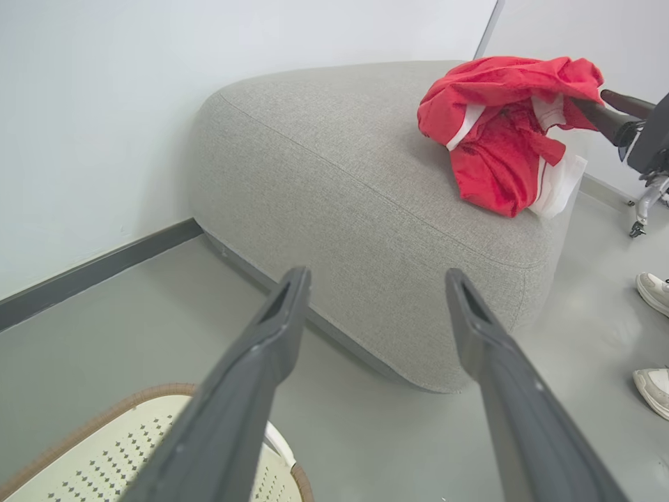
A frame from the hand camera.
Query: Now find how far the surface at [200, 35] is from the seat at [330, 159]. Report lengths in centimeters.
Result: 28.3
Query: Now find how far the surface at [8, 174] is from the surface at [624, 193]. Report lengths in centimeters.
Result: 189.1
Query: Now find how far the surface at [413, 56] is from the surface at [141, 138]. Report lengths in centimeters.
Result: 80.3
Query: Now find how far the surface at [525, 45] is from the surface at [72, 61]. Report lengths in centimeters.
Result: 136.3
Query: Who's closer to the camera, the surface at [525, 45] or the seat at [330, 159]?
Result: seat at [330, 159]
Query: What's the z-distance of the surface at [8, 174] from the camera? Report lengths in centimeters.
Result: 42.7
